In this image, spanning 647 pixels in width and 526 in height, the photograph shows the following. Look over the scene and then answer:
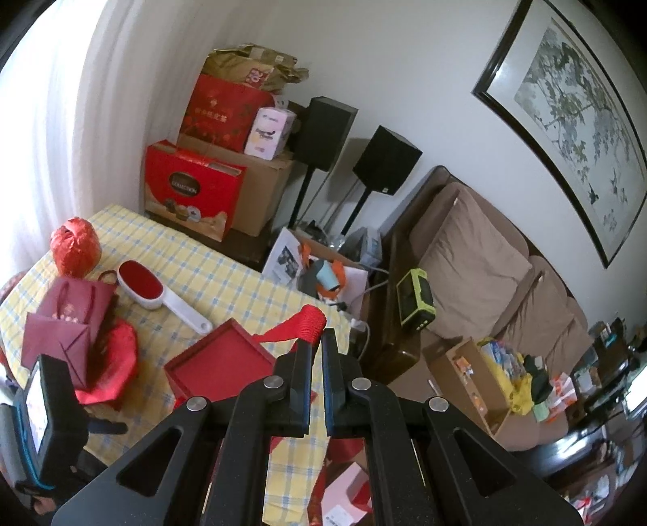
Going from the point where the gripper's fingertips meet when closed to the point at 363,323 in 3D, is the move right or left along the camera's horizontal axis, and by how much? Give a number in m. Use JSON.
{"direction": "right", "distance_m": 0.132}

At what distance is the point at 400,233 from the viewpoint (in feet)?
3.49

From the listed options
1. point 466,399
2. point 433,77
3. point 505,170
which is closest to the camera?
point 466,399

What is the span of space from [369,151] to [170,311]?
2.751ft

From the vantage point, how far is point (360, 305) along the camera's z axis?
0.82m

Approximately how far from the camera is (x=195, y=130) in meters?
0.63

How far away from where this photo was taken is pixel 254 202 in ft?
2.52

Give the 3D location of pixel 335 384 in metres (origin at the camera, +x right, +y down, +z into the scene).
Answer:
(0.006, 0.040, 0.078)

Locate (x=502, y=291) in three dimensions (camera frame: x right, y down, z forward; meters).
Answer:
(0.808, 0.101, 0.864)

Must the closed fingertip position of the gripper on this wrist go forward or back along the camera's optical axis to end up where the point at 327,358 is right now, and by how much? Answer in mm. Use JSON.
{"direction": "back", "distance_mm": 35}

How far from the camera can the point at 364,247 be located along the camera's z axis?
1.02 meters

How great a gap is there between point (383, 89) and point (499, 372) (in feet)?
4.07

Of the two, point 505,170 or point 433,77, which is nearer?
point 433,77

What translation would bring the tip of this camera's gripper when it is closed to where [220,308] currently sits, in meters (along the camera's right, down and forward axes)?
(-0.167, 0.031, 0.270)

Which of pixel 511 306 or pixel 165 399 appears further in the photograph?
pixel 511 306

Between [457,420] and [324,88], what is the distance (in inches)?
44.08

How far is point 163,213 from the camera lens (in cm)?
70.5

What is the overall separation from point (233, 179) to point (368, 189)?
0.50 m

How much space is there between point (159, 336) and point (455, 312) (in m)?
0.95

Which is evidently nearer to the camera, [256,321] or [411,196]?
[256,321]

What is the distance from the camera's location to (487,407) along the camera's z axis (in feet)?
2.30

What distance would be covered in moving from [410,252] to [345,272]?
0.956 ft

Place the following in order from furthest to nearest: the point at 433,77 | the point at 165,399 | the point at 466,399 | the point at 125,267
the point at 433,77, the point at 466,399, the point at 125,267, the point at 165,399

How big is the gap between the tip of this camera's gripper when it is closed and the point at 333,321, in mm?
364

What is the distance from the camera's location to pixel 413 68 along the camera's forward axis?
72.0 centimetres

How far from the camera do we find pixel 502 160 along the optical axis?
0.84 meters

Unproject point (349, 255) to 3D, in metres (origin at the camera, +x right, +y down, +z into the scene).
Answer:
(0.144, -0.056, 1.117)
